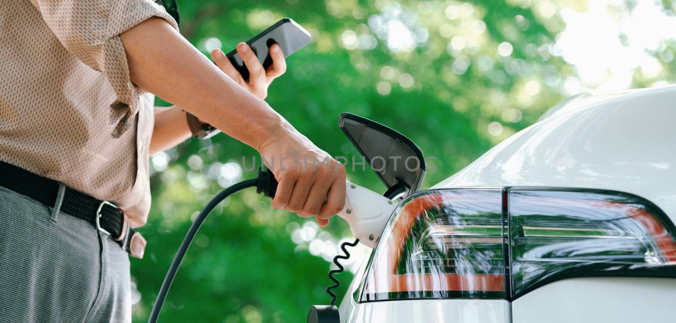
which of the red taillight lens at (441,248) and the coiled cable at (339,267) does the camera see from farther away the coiled cable
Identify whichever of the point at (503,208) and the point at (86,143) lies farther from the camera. the point at (86,143)
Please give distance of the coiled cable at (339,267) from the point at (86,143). 0.42 metres
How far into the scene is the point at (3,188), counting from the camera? 1.29 metres
